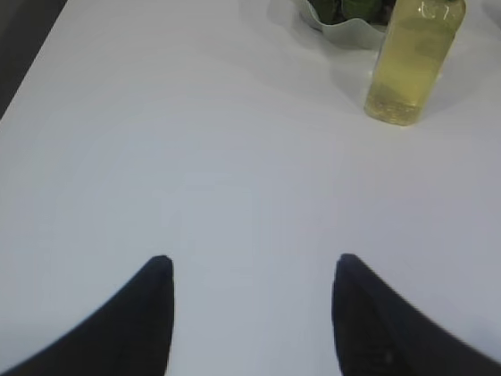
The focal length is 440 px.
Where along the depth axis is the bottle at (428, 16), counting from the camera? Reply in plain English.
The bottle at (428, 16) lies at roughly 39.3 centimeters from the camera.

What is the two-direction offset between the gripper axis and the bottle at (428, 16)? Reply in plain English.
The gripper is lined up with the bottle at (428, 16) once it moves 15.8 centimeters to the right and 5.8 centimeters up.

